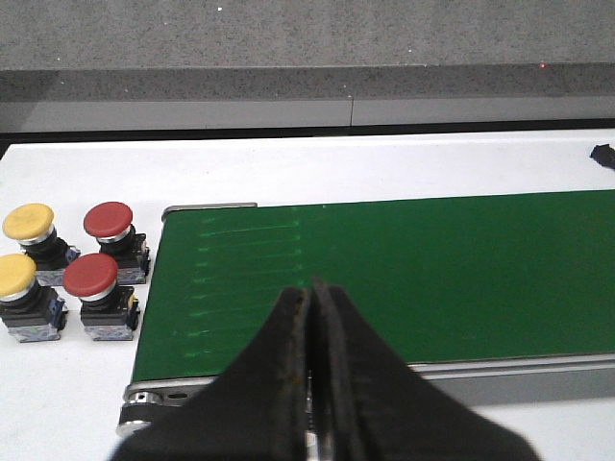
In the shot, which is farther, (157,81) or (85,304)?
(157,81)

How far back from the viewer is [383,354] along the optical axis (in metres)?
0.083

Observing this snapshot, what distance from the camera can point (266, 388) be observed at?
0.070 metres

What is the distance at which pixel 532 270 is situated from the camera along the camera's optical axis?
353 mm

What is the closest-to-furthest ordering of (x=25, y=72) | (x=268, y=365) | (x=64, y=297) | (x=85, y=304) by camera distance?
(x=268, y=365), (x=85, y=304), (x=64, y=297), (x=25, y=72)

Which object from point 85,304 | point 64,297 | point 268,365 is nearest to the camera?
point 268,365

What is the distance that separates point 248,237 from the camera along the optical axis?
0.375m

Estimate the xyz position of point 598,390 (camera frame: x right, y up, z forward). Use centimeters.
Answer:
(21.9, -13.7, 35.8)

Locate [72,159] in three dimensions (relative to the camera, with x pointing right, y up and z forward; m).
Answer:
(-0.271, 0.057, 0.545)

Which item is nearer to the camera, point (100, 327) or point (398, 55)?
point (100, 327)

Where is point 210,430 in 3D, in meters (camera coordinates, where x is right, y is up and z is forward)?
(-0.012, -0.027, 0.059)

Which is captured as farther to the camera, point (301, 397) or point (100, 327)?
point (100, 327)

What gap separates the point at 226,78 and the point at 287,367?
0.481 metres

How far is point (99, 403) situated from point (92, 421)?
12mm

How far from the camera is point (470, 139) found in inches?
22.60

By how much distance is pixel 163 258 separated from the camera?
360 mm

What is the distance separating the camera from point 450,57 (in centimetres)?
52.5

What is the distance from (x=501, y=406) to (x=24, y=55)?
581 millimetres

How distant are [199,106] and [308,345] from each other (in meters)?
0.481

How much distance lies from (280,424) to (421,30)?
58.4cm

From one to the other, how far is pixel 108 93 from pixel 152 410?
37.6 cm

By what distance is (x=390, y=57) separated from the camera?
0.525 m

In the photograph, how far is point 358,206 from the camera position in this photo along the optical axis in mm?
398
